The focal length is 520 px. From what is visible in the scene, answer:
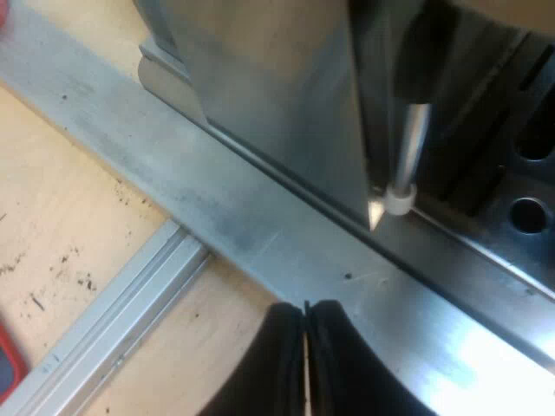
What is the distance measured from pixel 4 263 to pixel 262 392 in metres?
0.319

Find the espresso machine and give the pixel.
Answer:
(277, 95)

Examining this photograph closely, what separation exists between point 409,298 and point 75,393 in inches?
7.35

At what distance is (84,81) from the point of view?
1.082ft

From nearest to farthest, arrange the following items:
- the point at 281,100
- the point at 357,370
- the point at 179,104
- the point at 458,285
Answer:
1. the point at 357,370
2. the point at 281,100
3. the point at 458,285
4. the point at 179,104

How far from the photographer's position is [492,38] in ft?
0.879

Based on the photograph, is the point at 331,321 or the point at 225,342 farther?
the point at 225,342

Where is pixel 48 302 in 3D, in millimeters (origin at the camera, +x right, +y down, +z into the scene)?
(-147, 51, 331)

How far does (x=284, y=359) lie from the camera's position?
89 mm

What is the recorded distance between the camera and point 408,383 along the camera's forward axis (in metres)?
0.247

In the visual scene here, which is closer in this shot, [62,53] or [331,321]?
[331,321]

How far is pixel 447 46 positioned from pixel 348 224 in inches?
5.45

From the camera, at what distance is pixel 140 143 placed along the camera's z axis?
1.015 ft

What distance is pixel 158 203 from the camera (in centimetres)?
29.5

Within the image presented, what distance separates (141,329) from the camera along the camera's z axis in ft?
1.018

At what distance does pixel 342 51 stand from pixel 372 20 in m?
0.018

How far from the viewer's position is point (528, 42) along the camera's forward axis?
29.6cm

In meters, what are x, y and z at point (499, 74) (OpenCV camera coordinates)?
(0.118, -0.081, 0.292)
